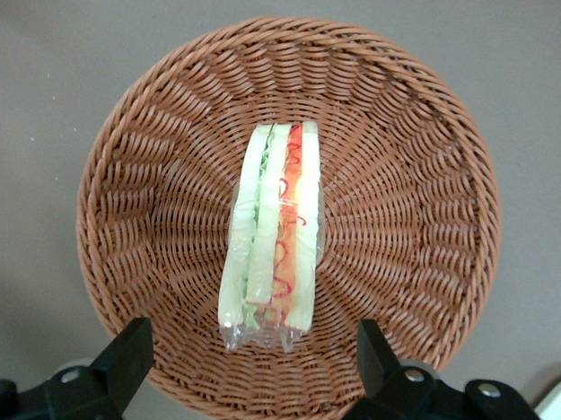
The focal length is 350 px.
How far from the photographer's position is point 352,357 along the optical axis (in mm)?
285

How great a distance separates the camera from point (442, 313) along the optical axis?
254 mm

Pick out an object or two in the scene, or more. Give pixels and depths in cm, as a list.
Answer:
- basket (154, 172): 27.1 cm

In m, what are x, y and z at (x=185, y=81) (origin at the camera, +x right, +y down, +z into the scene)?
(-0.064, -0.087, 0.235)

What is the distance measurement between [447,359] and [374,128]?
17.9cm

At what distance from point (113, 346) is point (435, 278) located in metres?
0.230

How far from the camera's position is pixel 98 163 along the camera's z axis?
0.232 metres

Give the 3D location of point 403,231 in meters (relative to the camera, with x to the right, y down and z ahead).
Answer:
(0.099, 0.017, 0.280)

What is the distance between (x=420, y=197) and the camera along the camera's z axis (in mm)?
278

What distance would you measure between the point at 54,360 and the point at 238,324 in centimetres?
24.3

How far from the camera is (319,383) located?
0.274 metres

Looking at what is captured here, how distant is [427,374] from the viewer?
0.338ft

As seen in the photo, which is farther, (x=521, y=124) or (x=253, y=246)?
(x=521, y=124)

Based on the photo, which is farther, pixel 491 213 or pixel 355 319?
pixel 355 319

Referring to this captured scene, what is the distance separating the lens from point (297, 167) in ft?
0.693

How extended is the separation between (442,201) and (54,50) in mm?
326

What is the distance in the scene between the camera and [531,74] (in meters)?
0.281

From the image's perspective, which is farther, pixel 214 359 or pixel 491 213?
pixel 214 359
